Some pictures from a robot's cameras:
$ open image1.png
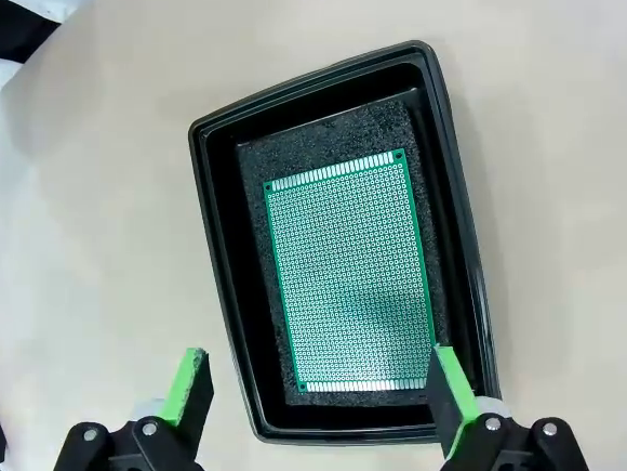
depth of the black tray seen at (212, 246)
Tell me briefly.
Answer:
20.6 centimeters.
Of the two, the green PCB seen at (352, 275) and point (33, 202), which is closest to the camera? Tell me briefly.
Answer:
The green PCB seen at (352, 275), I think.
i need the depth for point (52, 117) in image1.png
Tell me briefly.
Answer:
Looks like 31.4 centimeters.
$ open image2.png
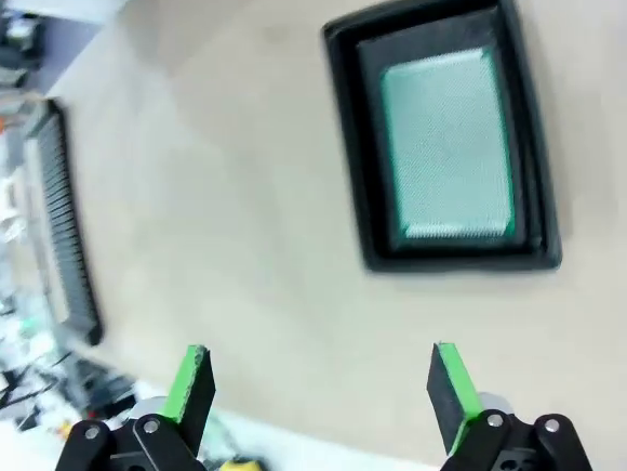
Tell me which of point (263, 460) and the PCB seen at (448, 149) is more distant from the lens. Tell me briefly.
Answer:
point (263, 460)
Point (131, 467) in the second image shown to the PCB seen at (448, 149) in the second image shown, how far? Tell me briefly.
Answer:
Roughly 24.2 centimeters in a straight line.
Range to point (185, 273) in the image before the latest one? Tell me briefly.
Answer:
25.4 centimeters.
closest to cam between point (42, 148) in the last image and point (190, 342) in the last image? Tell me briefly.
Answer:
Looks like point (190, 342) in the last image.
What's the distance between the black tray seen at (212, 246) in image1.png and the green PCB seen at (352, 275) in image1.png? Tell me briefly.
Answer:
About 7.6 centimeters, straight-line.
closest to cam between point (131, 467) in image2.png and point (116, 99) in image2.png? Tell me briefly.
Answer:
Point (131, 467) in image2.png is closer.
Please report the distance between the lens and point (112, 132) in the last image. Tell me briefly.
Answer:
That's 51.3 centimeters.
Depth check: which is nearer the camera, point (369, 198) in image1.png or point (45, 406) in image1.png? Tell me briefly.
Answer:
Point (369, 198) in image1.png is nearer.
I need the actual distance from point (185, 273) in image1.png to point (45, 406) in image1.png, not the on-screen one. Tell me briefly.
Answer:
The distance is about 31.9 centimeters.
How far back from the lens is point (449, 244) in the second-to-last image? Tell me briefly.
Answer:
Its depth is about 17.8 centimeters.
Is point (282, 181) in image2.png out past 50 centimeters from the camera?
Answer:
No.
